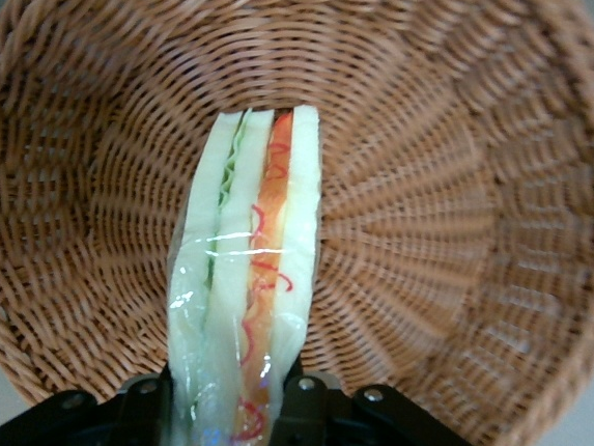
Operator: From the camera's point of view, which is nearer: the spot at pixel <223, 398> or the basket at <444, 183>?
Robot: the spot at pixel <223, 398>
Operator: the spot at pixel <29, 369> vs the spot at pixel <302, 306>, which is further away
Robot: the spot at pixel <29, 369>
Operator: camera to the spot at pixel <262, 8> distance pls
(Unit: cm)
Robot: 19.1cm
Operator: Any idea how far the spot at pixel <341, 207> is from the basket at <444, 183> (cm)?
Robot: 5.3cm
